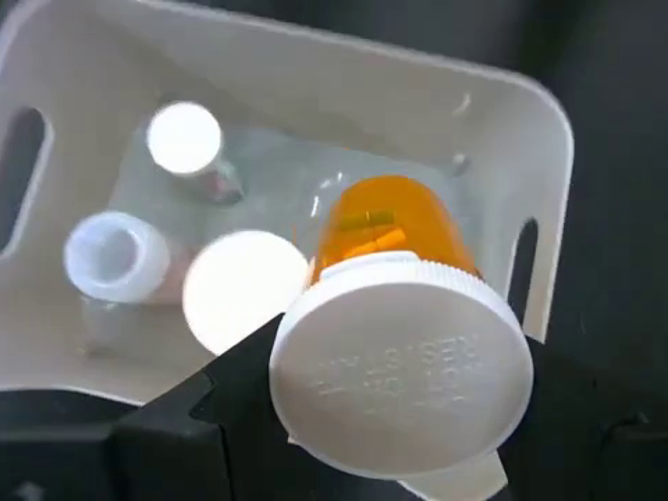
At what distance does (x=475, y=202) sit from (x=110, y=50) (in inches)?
6.53

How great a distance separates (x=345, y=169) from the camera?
0.22m

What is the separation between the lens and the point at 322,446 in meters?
0.08

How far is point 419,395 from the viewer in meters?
0.07

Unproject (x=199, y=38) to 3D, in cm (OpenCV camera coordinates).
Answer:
(-4.8, -7.6, 16.1)

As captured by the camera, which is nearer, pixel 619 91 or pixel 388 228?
pixel 388 228

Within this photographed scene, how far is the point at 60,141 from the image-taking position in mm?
176

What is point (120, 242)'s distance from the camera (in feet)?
0.53

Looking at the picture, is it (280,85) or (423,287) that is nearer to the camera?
(423,287)

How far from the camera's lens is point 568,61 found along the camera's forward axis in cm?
23.3

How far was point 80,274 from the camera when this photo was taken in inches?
6.23

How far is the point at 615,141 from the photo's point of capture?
0.742 feet

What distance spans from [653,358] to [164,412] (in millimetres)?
235

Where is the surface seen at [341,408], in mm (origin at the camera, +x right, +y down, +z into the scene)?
(1, 26, 75)

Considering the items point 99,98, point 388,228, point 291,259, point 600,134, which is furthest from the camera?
point 600,134

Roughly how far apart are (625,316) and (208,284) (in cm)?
19.7

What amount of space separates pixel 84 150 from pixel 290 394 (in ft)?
0.53

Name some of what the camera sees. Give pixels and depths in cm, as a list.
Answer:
- white bin (508,98): 14.8 cm
- amber bottle (390,237): 8.7 cm
